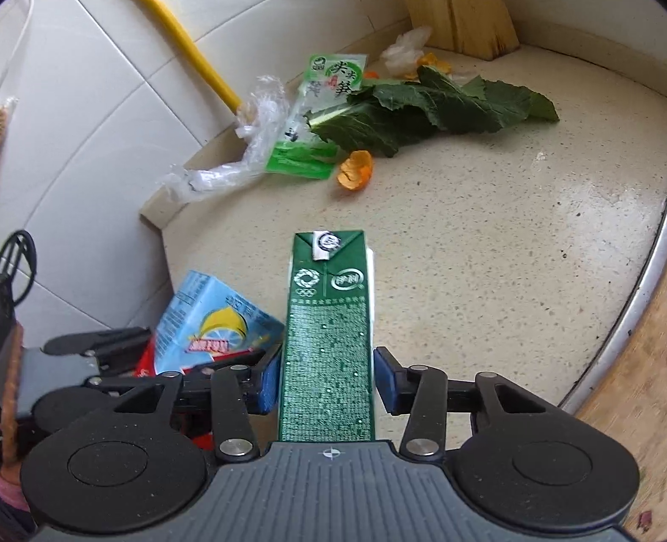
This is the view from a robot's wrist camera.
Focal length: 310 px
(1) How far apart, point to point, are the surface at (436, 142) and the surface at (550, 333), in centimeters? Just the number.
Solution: 18.4
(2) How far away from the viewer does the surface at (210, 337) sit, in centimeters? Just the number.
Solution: 15.1
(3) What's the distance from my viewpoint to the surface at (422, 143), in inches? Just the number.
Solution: 10.0
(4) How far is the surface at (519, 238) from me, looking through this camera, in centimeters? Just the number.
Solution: 17.7
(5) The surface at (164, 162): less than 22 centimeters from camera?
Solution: No.
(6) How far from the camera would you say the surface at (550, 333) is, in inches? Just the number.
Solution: 5.5
